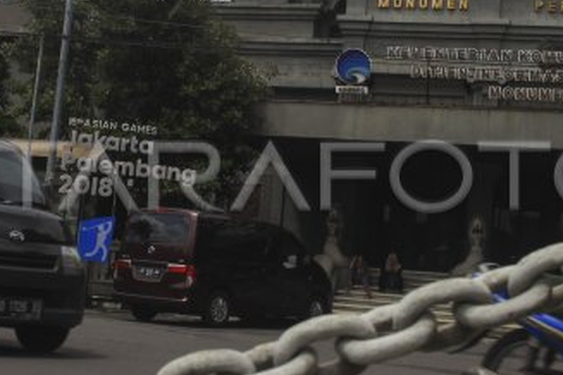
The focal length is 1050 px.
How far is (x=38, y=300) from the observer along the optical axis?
366 inches

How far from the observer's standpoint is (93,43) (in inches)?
1048

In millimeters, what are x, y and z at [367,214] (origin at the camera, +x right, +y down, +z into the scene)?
(2613, 813, 32189)

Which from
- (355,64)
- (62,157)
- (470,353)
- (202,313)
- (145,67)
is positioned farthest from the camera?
(355,64)

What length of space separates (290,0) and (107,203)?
529 inches

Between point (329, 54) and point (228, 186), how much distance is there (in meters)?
8.79

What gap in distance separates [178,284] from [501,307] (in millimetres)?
15251

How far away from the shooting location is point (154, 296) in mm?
17071

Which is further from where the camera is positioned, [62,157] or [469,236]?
[469,236]

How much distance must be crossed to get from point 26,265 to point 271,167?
2122 cm

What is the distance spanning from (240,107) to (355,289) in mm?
6129

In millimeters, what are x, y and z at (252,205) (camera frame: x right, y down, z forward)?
(-877, 534, 30991)

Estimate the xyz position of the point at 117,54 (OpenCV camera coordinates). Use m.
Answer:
(-4.10, -3.35, 26.03)

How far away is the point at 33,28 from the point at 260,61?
9742 mm

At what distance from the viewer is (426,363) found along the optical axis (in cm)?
1212

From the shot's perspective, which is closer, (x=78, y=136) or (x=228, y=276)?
(x=228, y=276)

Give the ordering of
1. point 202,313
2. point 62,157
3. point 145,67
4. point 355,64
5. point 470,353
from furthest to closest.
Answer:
point 355,64
point 145,67
point 62,157
point 202,313
point 470,353

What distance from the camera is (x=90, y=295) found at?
66.2ft

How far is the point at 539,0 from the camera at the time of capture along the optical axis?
3385 cm

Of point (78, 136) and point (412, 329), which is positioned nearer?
point (412, 329)

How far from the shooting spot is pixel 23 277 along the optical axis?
9.13 m

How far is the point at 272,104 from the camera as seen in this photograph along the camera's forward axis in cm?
2780

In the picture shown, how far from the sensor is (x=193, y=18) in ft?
86.3
